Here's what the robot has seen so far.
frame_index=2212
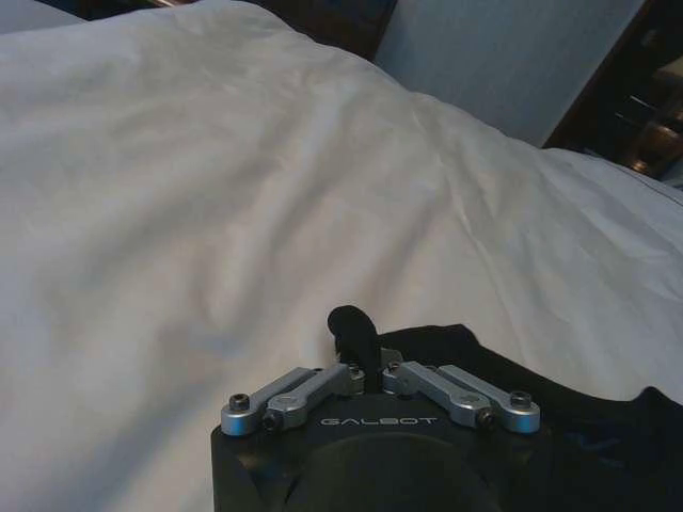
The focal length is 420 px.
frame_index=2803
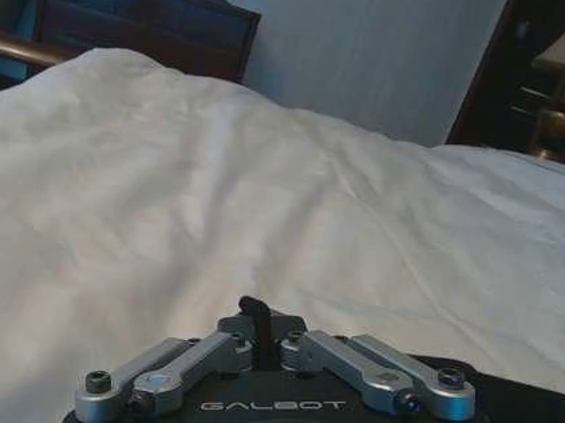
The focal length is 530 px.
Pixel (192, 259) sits 0.395 m from the camera.
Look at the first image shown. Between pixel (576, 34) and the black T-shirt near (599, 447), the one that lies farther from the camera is pixel (576, 34).
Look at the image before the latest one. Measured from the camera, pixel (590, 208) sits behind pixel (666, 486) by 0.571 m.
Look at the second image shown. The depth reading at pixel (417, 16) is 3.479 m.
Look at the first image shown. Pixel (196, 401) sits 0.182 m from the camera.
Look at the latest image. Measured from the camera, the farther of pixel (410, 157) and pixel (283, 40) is pixel (283, 40).
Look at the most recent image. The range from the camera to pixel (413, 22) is 3.489 m.
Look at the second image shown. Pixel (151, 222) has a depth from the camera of 0.420 m.
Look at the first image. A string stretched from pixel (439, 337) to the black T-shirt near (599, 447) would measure 0.117 m.
